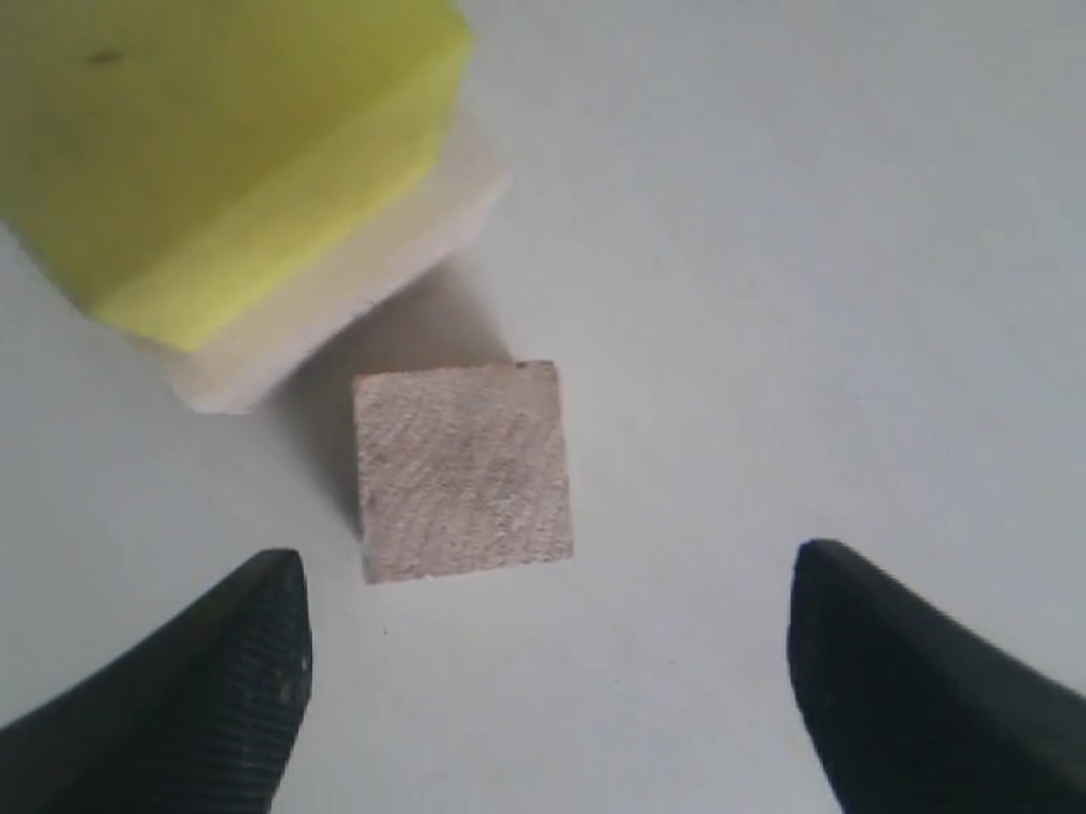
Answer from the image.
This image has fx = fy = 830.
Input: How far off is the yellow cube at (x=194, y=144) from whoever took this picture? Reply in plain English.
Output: The camera is separated from the yellow cube at (x=194, y=144) by 10.4 centimeters.
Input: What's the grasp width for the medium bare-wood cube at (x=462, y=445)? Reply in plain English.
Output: The medium bare-wood cube at (x=462, y=445) is approximately 4.8 centimeters in width.
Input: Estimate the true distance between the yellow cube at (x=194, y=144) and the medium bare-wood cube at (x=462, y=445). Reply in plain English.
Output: The direct distance between the yellow cube at (x=194, y=144) and the medium bare-wood cube at (x=462, y=445) works out to 10.6 centimeters.
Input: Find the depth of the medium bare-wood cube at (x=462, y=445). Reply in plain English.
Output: The medium bare-wood cube at (x=462, y=445) is at a depth of 19.6 centimeters.
